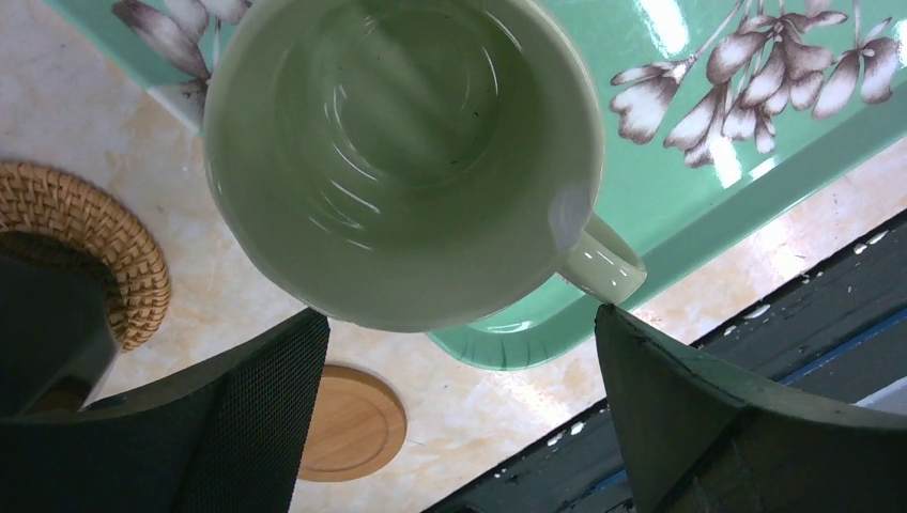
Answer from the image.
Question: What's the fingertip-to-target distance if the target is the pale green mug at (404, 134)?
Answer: Around 6.7 cm, I'd say.

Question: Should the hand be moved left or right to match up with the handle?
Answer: For the handle, it's right.

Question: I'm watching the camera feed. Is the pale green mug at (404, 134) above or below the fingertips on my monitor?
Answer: In the picture, the pale green mug at (404, 134) is above the fingertips.

